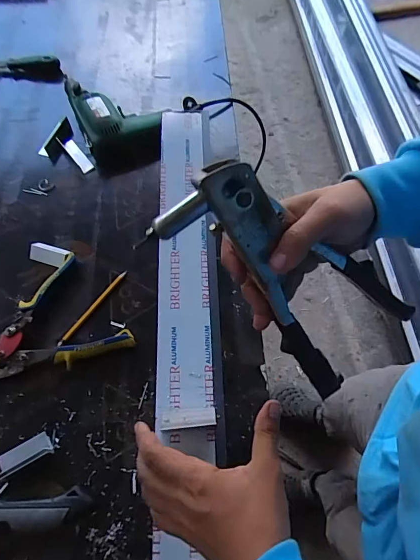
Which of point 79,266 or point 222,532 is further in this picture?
point 79,266

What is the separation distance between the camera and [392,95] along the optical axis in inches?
66.82

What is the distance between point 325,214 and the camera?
0.278m

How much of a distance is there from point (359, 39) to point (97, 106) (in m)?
1.724

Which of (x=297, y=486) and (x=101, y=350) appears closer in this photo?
(x=101, y=350)

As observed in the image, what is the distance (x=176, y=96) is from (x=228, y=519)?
2.383 feet

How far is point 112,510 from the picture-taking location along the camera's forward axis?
43.9 centimetres

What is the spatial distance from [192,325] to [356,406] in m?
0.310

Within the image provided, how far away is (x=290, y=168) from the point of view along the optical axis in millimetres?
1663

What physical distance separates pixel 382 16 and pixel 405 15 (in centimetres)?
13.8

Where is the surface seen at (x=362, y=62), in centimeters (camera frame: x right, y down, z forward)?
(69.9, -99.6, 177.6)

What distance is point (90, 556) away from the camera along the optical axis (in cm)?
42.0

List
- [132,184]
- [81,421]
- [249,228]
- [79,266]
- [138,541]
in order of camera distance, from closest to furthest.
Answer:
[249,228]
[138,541]
[81,421]
[79,266]
[132,184]

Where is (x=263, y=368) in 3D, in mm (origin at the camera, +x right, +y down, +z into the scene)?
(70, 116, 512)

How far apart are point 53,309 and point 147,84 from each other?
50.8cm

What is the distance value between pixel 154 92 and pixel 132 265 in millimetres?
400

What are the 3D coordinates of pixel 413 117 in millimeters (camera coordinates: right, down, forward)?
(866, -691, 1648)

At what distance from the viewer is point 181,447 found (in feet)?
1.324

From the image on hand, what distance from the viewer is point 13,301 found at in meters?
0.560

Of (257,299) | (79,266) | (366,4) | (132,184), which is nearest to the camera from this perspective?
(257,299)

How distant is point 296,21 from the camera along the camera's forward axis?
211.1 cm

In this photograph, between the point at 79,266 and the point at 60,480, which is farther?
the point at 79,266

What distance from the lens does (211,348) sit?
1.485 ft
